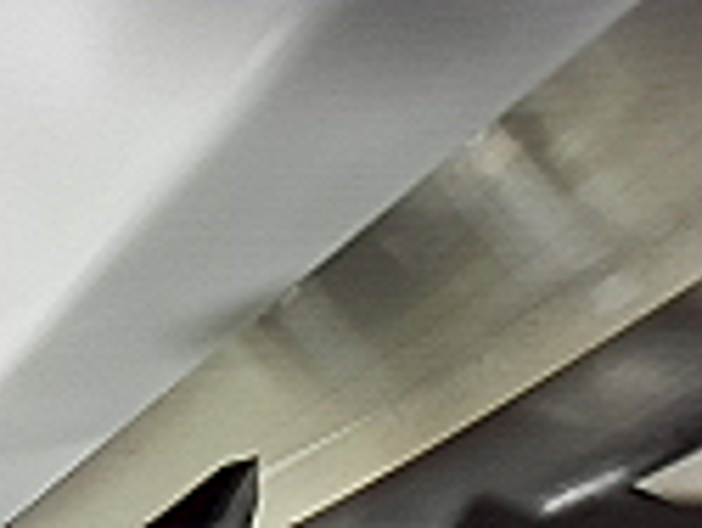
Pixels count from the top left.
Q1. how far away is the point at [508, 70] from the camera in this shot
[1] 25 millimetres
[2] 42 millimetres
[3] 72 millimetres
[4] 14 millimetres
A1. [3] 72 millimetres

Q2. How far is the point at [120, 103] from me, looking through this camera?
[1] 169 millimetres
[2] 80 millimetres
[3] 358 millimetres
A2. [2] 80 millimetres

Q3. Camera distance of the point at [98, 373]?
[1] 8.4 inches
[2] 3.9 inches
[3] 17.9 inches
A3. [2] 3.9 inches

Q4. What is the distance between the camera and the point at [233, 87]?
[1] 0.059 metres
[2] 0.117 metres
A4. [1] 0.059 metres

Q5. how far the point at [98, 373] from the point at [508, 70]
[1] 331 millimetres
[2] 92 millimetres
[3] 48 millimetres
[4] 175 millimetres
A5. [2] 92 millimetres

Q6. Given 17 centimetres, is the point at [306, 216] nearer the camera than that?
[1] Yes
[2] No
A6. [1] Yes

